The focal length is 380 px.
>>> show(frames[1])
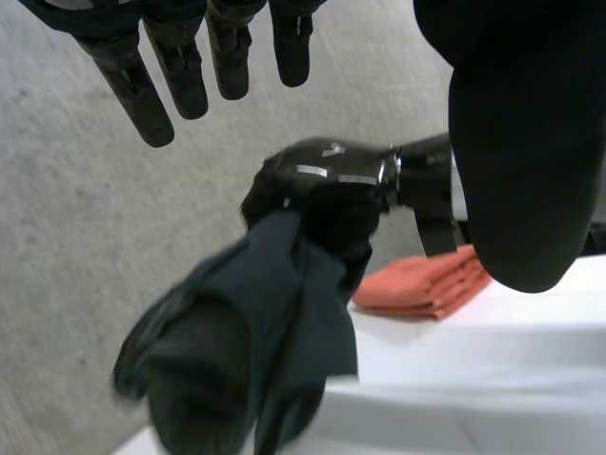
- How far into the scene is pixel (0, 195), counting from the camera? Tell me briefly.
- 54.1 cm, roughly.
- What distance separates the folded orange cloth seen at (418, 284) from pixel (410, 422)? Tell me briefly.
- Somewhere around 23.0 cm.
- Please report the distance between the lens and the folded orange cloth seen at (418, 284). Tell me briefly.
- I'd say 58.5 cm.
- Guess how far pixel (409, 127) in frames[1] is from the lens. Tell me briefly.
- It's about 168.0 cm away.
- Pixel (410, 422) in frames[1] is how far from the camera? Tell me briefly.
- Roughly 40.0 cm.
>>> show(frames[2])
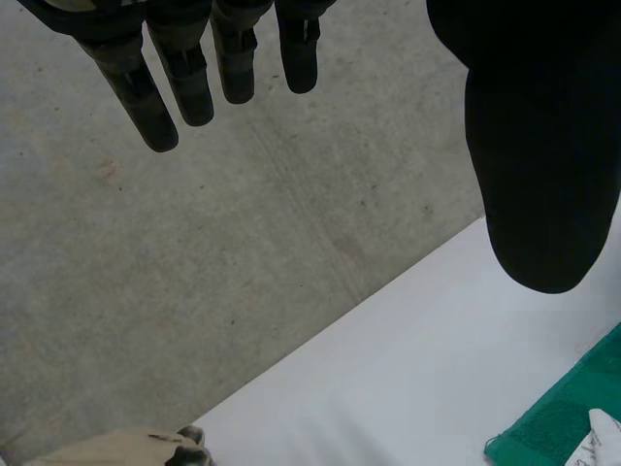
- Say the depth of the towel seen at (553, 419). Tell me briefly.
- About 25.7 cm.
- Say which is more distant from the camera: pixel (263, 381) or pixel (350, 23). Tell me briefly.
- I'd go with pixel (350, 23).
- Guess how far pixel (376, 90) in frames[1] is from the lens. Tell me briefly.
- Maybe 151.2 cm.
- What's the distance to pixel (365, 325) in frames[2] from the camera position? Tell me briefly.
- About 58.3 cm.
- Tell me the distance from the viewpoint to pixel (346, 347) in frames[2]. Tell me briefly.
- Roughly 55.2 cm.
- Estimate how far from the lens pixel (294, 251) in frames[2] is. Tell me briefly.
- Pixel (294, 251) in frames[2] sits about 66.7 cm away.
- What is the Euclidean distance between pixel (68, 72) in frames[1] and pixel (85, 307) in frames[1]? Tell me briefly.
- My estimate is 40.2 cm.
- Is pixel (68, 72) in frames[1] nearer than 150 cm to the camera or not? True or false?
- True.
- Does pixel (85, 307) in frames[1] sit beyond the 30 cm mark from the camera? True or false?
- True.
